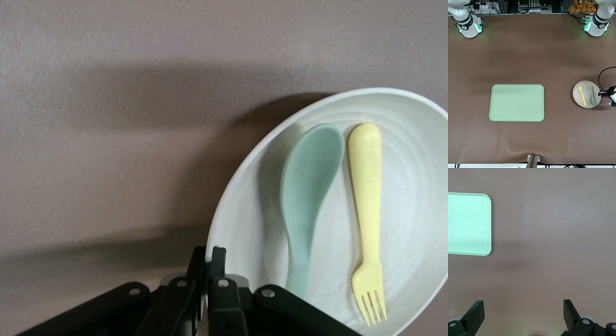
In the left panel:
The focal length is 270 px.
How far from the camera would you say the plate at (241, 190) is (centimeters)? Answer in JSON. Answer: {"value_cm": 15.5}
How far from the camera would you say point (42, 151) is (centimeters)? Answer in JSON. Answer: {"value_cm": 13.0}
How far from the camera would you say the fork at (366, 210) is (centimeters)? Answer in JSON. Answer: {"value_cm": 18.3}
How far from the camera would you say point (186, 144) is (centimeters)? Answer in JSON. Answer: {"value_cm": 14.9}
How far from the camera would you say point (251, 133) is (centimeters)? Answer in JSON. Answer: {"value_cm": 15.8}
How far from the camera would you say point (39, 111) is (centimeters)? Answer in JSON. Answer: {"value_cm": 12.5}
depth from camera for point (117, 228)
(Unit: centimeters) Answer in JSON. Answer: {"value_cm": 15.1}
